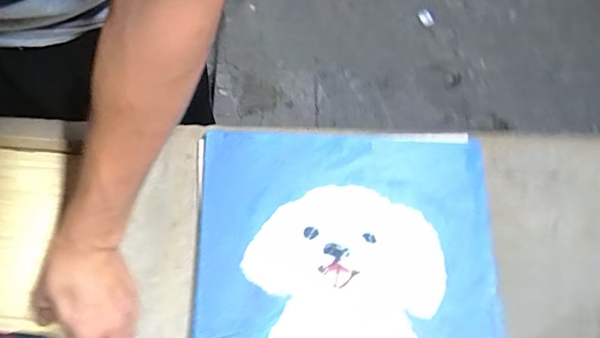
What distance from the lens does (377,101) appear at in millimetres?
1413

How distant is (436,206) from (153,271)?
306mm

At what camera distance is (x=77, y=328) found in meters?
0.348

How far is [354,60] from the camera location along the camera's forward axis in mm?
1506

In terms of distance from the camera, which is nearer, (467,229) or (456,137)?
(467,229)

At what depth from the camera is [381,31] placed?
1.555 meters

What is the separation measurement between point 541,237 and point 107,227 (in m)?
0.441

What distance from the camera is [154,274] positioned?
1.463ft

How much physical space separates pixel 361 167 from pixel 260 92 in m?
0.915

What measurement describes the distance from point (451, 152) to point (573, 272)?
6.67 inches

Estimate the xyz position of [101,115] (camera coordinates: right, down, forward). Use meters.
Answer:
(-0.138, -0.037, 0.300)

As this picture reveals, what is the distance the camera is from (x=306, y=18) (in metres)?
1.568

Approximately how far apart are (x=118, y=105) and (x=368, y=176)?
0.295m

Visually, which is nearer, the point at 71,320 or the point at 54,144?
the point at 71,320

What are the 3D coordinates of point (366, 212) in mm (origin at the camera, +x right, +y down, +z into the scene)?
(68, 48, 494)

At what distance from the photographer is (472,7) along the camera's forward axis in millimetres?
1604

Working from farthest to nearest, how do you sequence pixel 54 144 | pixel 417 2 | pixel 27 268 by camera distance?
pixel 417 2 > pixel 54 144 > pixel 27 268

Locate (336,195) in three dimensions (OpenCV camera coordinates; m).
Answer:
(0.036, 0.030, 0.497)

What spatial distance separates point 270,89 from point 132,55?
1127 millimetres

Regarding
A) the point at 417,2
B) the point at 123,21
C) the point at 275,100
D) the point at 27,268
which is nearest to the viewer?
the point at 123,21

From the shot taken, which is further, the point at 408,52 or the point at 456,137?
the point at 408,52

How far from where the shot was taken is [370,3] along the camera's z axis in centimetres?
159.5

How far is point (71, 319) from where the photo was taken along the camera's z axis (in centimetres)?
34.6
